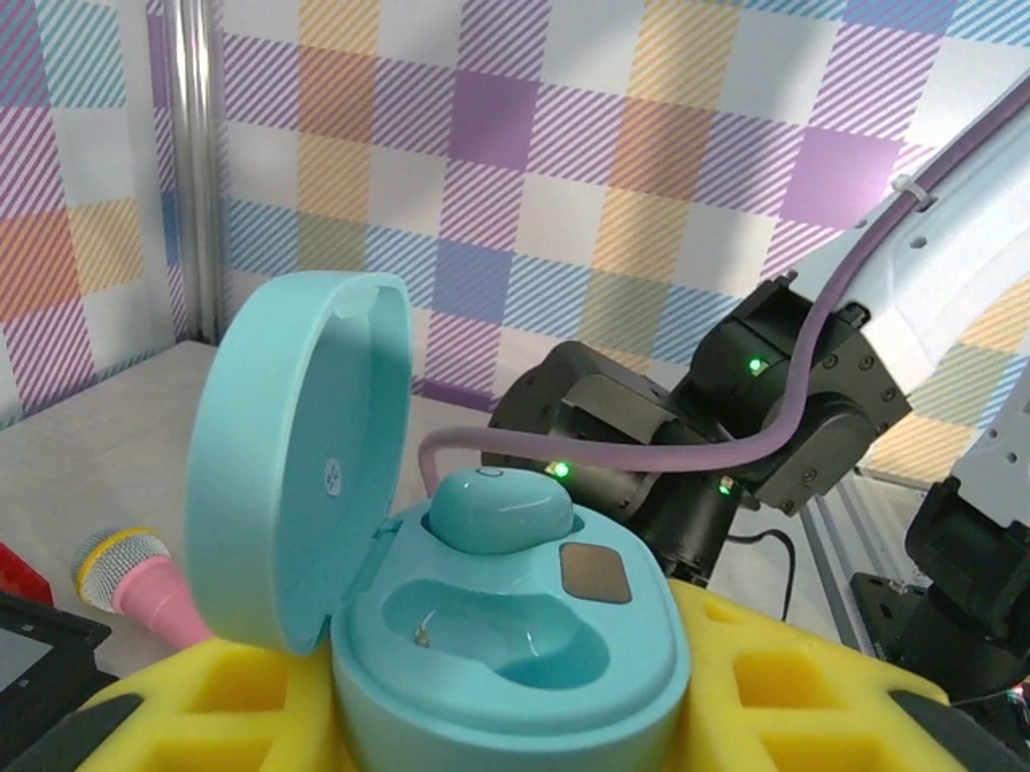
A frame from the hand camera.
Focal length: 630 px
I need the length of the earbud. A rough figure will do.
=> ~2 cm
Which is closer to the camera if you compare the lid and the earbud?
=> the lid
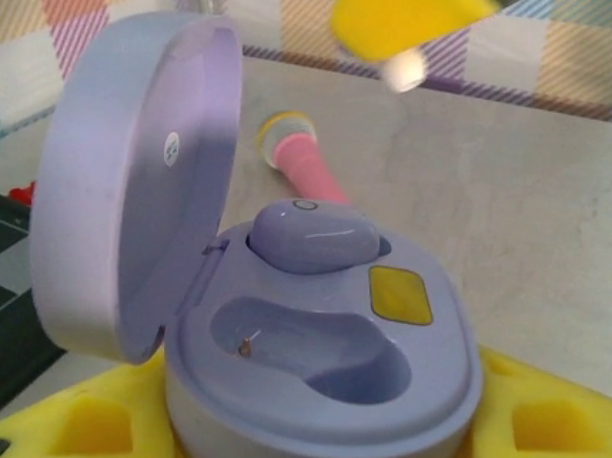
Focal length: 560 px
I need the length of the seated earbud. A rough figure will do.
=> ~2 cm
Which is closer to the camera if you compare the pink stick and the seated earbud?
=> the seated earbud
